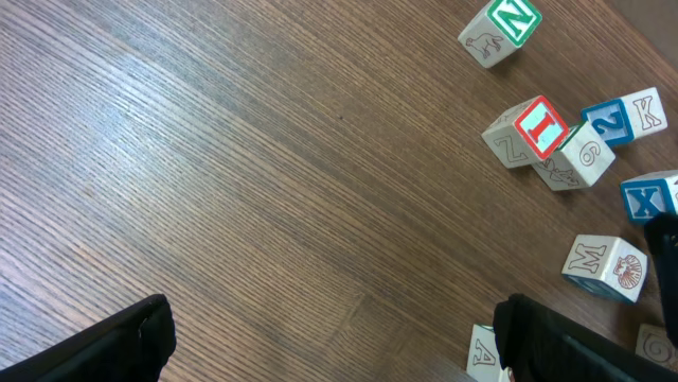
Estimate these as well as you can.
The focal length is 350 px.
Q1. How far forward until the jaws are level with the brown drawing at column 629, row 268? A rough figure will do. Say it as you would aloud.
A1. Ninety-five millimetres.

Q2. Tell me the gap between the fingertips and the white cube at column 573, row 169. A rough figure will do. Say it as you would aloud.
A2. One hundred eighty-eight millimetres.

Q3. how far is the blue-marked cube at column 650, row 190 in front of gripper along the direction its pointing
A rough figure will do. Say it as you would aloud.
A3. One hundred eighteen millimetres.

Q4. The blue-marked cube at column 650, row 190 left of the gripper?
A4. No.

